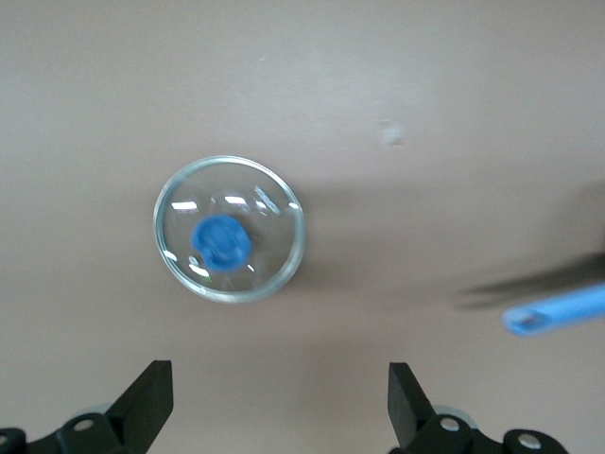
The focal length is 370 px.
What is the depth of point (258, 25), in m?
0.383
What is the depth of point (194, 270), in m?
0.440
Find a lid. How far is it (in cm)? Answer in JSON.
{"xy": [230, 219], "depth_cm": 37.8}
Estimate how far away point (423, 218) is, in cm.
43.2
